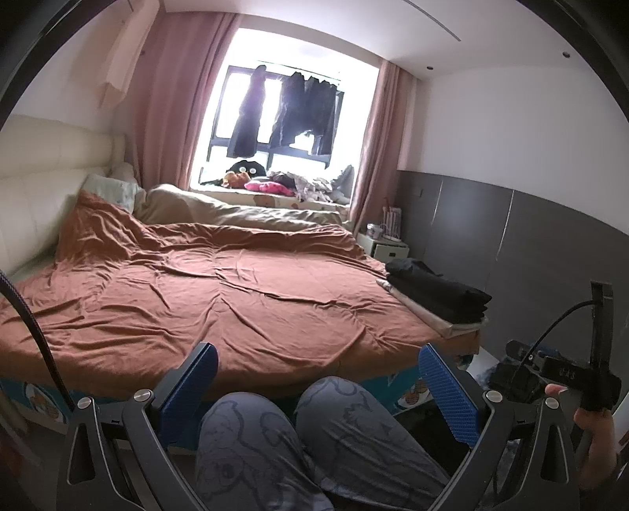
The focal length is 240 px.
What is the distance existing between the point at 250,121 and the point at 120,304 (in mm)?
2162

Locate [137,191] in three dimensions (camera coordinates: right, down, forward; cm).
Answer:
(-111.0, -49.2, 112.9)

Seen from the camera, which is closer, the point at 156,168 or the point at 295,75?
the point at 156,168

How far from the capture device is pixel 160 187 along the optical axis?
48.14 inches

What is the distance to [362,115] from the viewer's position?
2121mm

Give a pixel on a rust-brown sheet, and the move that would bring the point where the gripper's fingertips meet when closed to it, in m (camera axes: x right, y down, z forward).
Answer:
(220, 299), offset (-0.279, 0.049, 0.535)

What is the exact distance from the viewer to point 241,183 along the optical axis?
213.5 cm

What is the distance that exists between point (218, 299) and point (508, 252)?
172.5 cm

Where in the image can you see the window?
(270, 111)

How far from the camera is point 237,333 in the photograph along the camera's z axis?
1.744 feet

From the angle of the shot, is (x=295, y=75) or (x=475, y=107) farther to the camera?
(x=295, y=75)

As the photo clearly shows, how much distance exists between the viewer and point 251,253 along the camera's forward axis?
3.655ft

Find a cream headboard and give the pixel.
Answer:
(43, 189)

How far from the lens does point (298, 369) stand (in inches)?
18.14

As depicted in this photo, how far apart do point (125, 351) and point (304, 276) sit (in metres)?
0.710

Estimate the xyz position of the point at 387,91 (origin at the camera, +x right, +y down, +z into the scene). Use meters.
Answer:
(0.678, -1.712, 1.759)

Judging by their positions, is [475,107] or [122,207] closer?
[122,207]

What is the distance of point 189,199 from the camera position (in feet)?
4.211

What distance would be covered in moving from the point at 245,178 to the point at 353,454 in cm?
236.7

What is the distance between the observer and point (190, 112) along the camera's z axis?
135.8 centimetres
